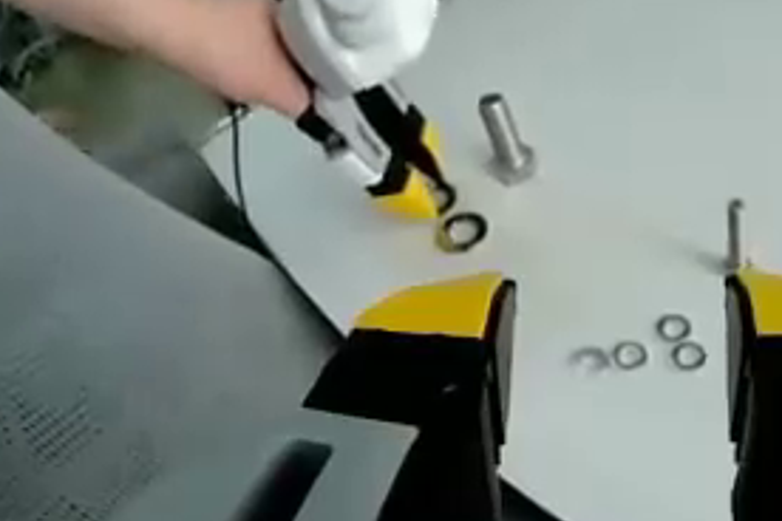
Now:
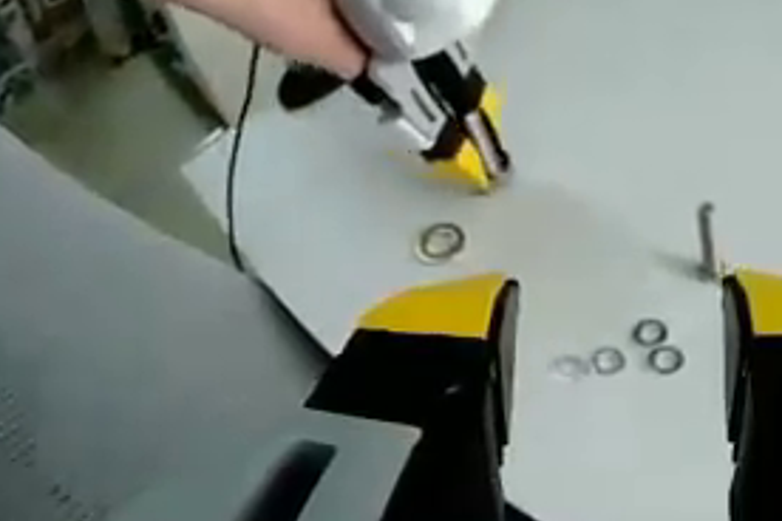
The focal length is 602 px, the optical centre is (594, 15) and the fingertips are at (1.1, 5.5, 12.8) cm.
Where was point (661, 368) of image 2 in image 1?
[683, 364]
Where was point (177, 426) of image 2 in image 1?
[189, 411]
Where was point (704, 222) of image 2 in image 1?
[732, 218]
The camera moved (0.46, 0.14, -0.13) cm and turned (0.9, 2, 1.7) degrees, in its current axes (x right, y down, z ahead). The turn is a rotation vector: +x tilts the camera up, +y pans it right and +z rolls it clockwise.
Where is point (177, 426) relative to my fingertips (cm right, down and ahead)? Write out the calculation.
In image 1: (189, 411)
Lens distortion: too large to triangulate
Depth ≈ 18.8 cm
Right of the camera ≈ -20.6 cm
Down from the camera ≈ 20.3 cm
From the fingertips = (right, down, depth) - fingertips = (-20.6, 20.3, 18.8) - (1.1, 5.5, 12.8) = (-21.7, 14.8, 6.0) cm
Between the fingers? no
